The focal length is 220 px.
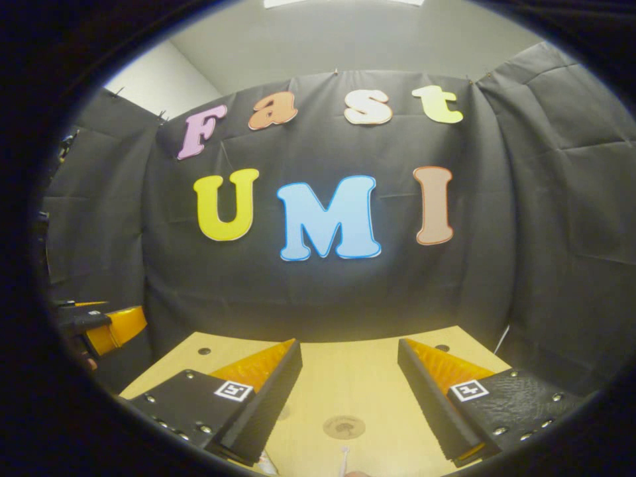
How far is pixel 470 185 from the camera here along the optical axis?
0.70 metres

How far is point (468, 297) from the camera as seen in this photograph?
2.258ft

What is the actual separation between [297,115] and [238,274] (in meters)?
0.78

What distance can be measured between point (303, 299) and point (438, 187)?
0.71 m

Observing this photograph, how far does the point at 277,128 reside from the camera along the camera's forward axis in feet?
2.54

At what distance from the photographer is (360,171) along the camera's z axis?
28.65 inches

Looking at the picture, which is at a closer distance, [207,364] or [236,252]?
[207,364]

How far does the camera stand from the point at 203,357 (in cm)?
58.3

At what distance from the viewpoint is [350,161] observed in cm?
73.0

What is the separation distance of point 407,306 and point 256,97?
128.5 cm

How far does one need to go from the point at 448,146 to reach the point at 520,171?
1.205 ft

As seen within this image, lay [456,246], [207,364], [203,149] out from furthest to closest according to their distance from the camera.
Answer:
[203,149], [456,246], [207,364]

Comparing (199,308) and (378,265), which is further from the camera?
(199,308)

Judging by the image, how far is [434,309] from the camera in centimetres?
71.6

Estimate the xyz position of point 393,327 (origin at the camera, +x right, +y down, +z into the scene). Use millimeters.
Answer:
(286, 401, 727)

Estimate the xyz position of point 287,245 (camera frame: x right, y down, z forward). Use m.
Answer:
(-0.109, 0.028, 0.758)

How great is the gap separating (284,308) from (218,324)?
1.163 feet

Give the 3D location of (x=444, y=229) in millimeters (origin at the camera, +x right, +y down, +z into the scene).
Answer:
(479, -42, 702)

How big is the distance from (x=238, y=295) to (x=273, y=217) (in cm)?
37.7

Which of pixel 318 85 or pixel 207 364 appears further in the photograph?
pixel 318 85

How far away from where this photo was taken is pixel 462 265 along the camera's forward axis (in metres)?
0.71

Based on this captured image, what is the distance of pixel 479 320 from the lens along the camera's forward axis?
0.67 metres

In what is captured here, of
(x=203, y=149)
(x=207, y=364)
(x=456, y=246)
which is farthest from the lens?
(x=203, y=149)
